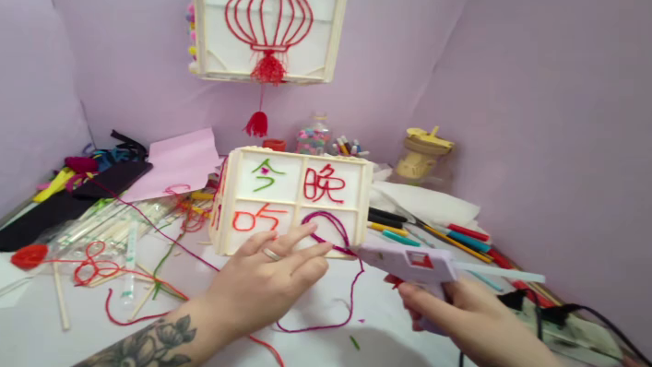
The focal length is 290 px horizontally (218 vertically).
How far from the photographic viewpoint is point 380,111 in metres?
0.778

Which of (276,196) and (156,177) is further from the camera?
(156,177)

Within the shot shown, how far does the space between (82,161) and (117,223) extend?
10.59 inches

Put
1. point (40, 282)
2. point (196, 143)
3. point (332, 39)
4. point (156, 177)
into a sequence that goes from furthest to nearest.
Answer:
point (196, 143), point (156, 177), point (332, 39), point (40, 282)

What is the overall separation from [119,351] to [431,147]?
600 millimetres

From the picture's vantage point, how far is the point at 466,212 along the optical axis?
1.910 feet

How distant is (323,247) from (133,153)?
0.576m

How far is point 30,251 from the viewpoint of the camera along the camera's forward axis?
312 mm

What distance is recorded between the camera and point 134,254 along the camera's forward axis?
13.85 inches

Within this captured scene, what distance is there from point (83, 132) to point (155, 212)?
375 millimetres

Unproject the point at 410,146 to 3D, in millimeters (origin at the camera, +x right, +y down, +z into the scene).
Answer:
(162, -99, 615)

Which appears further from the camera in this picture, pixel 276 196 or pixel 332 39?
pixel 332 39

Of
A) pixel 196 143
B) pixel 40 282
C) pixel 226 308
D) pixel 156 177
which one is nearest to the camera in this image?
pixel 226 308

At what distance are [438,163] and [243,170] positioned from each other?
45.0 centimetres

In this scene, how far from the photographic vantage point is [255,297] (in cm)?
24.4

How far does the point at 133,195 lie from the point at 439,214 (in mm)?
550

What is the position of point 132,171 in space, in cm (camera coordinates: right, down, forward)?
(-40.3, -3.2, 54.4)

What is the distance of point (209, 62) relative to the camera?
361 millimetres

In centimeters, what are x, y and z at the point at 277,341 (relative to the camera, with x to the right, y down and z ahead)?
(-5.3, 22.4, 31.4)

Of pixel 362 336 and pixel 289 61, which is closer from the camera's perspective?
pixel 362 336

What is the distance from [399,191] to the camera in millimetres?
590

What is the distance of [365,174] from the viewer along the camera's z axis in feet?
1.138

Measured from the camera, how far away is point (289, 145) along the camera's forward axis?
72.5cm
